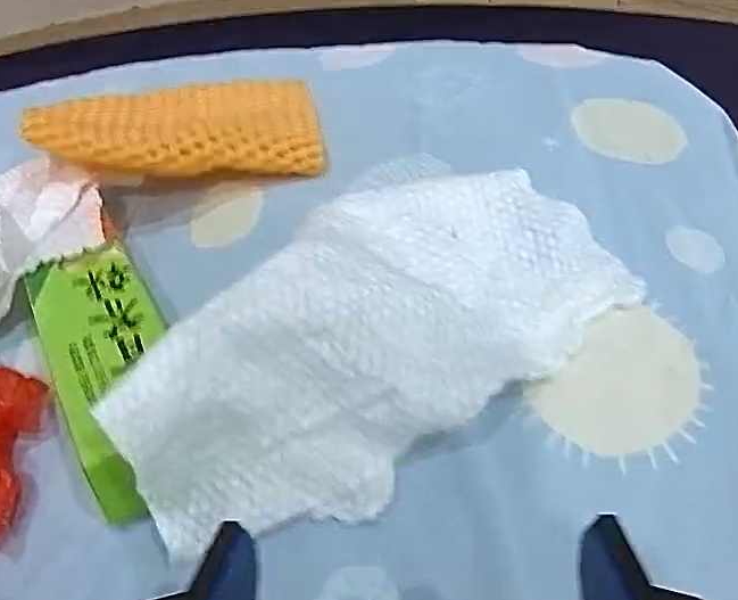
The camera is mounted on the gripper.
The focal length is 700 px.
the spot at pixel column 185, row 471 depth value (cm): 17.1
estimated 3D distance, the spot at pixel column 304, row 55 to the spot at pixel column 113, row 549 (cm): 28.4
the spot at pixel column 113, row 549 vs the spot at pixel column 200, row 599 depth delta (cm): 9.6
the spot at pixel column 304, row 55 vs the spot at pixel column 660, row 486 nearer camera: spot at pixel column 660, row 486
the spot at pixel column 246, row 318 distance from lens (cm): 17.4
